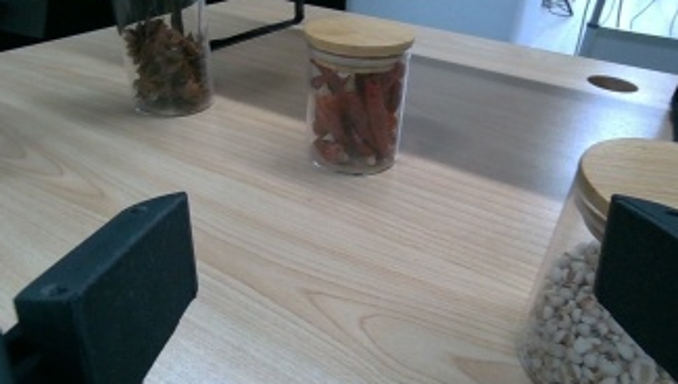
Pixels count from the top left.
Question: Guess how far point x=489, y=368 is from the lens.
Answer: 139 millimeters

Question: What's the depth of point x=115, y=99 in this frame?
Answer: 316 millimeters

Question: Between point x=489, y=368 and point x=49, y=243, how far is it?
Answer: 170 millimeters

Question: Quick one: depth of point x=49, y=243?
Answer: 183 millimeters

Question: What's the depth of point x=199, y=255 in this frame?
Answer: 180 millimeters

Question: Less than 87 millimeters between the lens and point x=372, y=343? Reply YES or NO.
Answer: NO

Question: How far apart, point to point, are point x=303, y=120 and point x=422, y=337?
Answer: 184 millimeters

